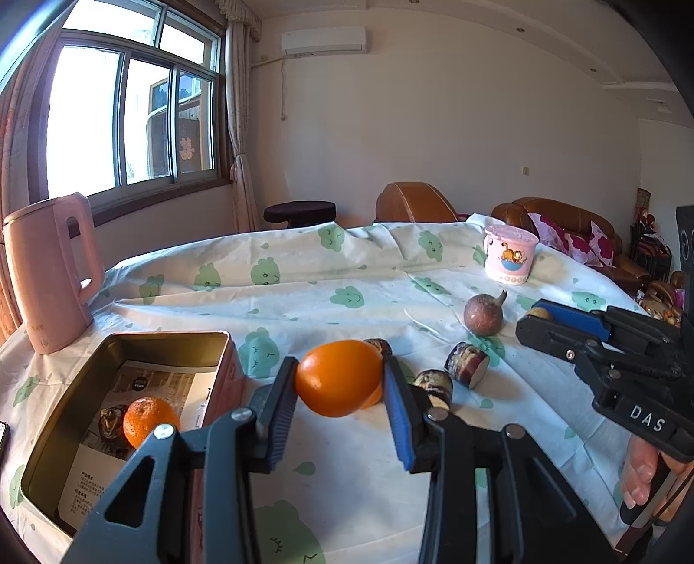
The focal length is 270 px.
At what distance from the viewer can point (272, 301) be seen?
0.342m

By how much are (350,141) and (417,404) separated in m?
2.515

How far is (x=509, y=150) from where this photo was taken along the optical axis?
77.45 inches

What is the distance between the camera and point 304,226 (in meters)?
2.043

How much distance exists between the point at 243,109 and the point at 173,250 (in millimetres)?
2133

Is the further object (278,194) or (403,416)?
(278,194)

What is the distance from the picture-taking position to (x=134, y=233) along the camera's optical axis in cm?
105.4

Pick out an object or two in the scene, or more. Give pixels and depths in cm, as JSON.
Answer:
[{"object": "held orange", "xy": [338, 375], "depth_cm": 10.0}]

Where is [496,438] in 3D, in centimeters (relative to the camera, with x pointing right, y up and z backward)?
(5.0, -4.5, -6.5)

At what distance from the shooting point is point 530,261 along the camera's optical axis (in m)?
0.369

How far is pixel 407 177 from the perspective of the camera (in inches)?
88.21

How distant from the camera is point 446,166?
215.2 cm

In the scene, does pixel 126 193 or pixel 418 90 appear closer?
pixel 126 193

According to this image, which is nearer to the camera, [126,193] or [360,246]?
[360,246]

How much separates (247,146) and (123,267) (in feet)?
7.189

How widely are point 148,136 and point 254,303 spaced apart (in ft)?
5.467

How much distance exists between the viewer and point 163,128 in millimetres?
1212

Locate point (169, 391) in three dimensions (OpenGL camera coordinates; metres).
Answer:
(-0.154, -0.086, -0.194)
